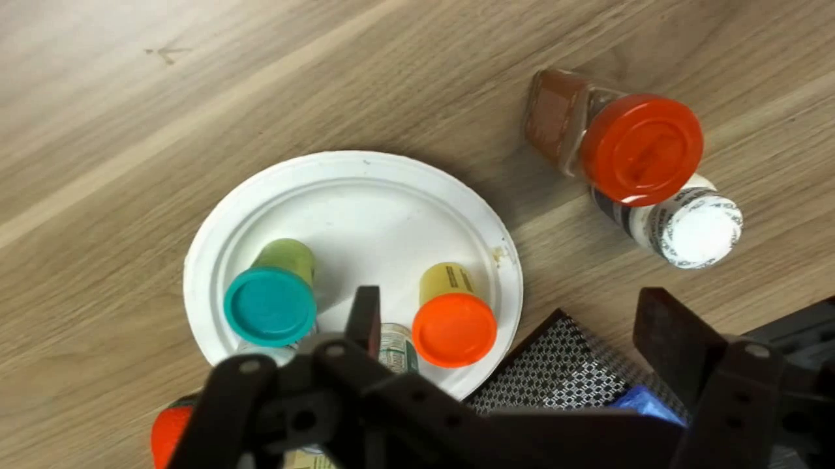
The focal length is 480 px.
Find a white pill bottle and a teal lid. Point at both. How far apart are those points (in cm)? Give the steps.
White pill bottle: pixel (688, 227), depth: about 23.1 cm
Teal lid: pixel (268, 301), depth: about 27.2 cm
Offset across the image: about 21.9 cm
Depth offset = 27.2 - 23.1 = 4.1 cm
Straight-line distance = sqrt(offset across the image^2 + depth offset^2) = sqrt(21.9^2 + 4.1^2) = 22.3 cm
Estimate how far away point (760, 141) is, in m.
0.30
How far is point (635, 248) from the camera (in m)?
0.33
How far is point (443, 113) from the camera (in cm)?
28.3
